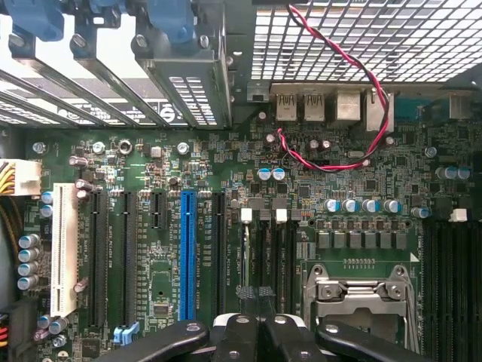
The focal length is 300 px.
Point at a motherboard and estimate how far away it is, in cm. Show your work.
Position in the image: (184, 220)
Opposite edges: (24, 231), (451, 229)
Size in pixels = √((451 - 24)² + (231 - 229)²) = 427 px
Physical size ≈ 29.2 cm
Distance from the camera = focal length · physical size / size in pixels = 300 · 29.2 / 427 = 20.5 cm
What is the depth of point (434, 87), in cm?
17.4
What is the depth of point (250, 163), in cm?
20.5
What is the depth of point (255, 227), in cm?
20.1
